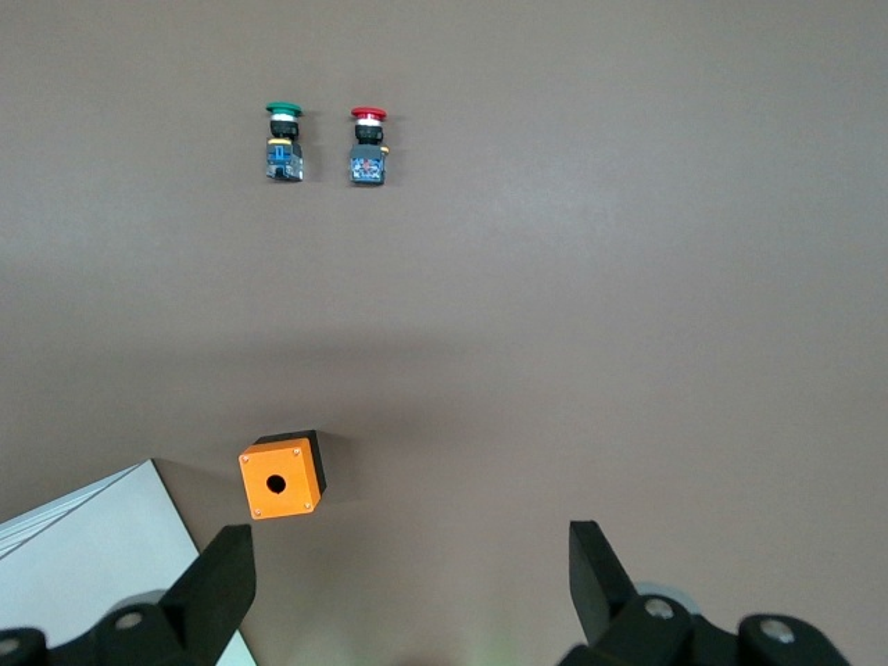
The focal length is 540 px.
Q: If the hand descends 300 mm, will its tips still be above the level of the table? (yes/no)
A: Yes.
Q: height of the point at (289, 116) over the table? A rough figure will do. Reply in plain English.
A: Relative to the table, the height of the point at (289, 116) is 23 mm.
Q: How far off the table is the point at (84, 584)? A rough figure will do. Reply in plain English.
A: The point at (84, 584) is 186 mm above the table.
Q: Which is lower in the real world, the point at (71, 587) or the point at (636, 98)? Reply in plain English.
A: Of the point at (71, 587) and the point at (636, 98), the point at (636, 98) is lower.
